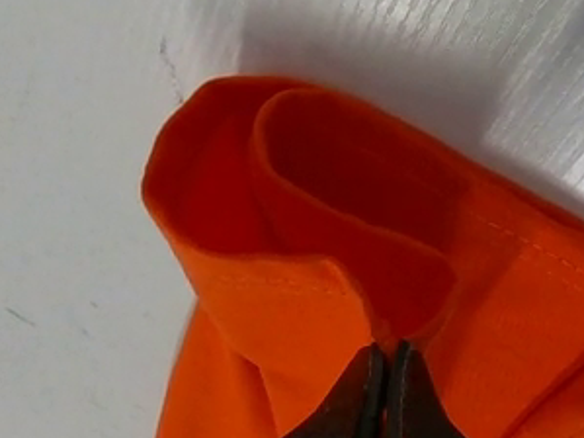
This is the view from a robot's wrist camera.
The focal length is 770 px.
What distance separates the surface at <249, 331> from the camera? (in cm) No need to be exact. In this image, the depth of the surface at <249, 331> is roughly 19 cm.
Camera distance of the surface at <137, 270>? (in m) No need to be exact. The surface at <137, 270> sits 0.25 m from the camera.
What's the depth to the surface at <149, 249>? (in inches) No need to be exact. The estimated depth of the surface at <149, 249> from the camera is 9 in.
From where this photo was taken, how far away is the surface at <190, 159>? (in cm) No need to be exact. The surface at <190, 159> sits 17 cm from the camera.
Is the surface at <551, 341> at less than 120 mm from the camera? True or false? false
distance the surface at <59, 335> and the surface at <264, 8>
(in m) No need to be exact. The surface at <59, 335> and the surface at <264, 8> are 0.18 m apart.
